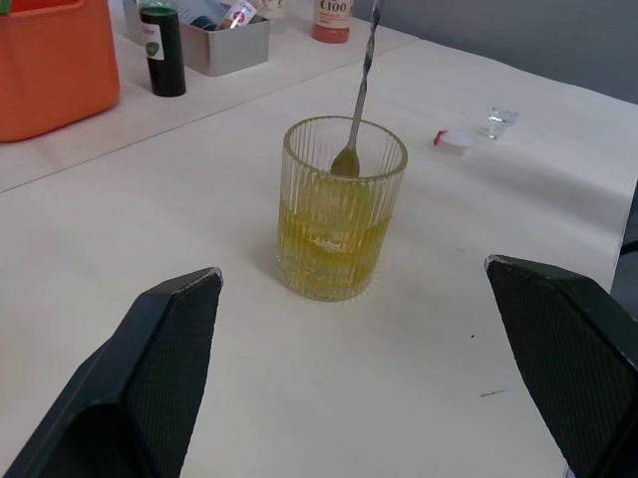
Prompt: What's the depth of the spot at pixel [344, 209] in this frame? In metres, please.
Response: 0.207 meters.

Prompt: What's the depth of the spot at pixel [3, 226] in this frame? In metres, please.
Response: 0.270 meters.

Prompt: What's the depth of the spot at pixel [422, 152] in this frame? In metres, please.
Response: 0.399 meters.

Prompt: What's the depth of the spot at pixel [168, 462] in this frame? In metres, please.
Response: 0.067 meters.

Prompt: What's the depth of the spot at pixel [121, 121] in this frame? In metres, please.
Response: 0.386 meters.

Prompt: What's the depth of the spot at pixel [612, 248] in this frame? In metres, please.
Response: 0.320 meters.

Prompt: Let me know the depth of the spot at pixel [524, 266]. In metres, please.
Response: 0.087 meters.

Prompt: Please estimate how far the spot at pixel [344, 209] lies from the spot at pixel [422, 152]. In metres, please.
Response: 0.225 meters.

